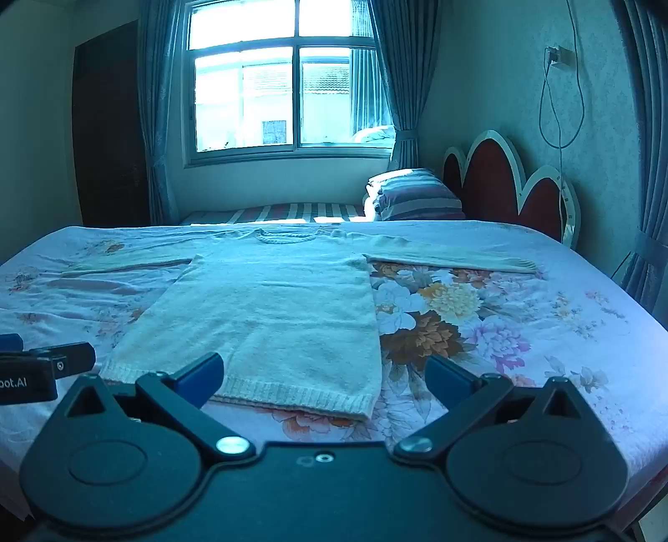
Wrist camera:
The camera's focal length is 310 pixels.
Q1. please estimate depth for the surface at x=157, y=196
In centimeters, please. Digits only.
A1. 206

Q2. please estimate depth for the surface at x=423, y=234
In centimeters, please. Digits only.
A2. 78

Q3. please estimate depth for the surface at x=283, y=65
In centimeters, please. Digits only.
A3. 192

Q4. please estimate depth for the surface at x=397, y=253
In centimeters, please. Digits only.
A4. 67

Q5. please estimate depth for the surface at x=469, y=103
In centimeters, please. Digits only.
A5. 165

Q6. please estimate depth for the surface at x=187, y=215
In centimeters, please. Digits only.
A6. 226

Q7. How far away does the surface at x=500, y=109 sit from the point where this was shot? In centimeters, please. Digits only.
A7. 134

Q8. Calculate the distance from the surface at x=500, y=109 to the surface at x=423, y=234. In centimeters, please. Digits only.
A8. 124

